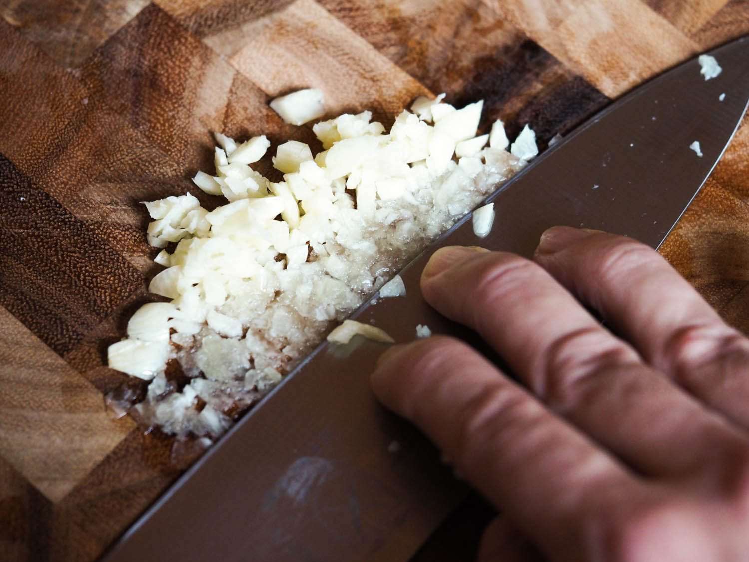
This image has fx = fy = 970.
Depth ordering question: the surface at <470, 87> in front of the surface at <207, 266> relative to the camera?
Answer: No
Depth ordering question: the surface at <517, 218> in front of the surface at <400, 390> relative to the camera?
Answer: No
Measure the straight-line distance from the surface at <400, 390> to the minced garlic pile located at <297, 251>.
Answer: The surface at <400, 390> and the minced garlic pile located at <297, 251> sit about 1.7 inches from each other.
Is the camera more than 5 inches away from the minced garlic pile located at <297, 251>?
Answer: Yes
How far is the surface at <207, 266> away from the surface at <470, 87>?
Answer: The surface at <207, 266> and the surface at <470, 87> are 3.0 inches apart.
